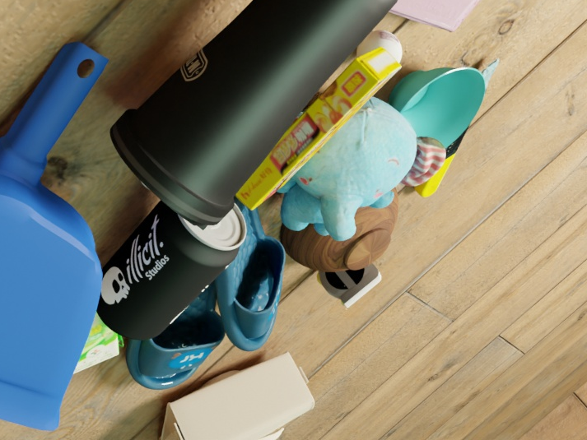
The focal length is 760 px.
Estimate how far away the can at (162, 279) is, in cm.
66.3
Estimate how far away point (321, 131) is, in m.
0.586
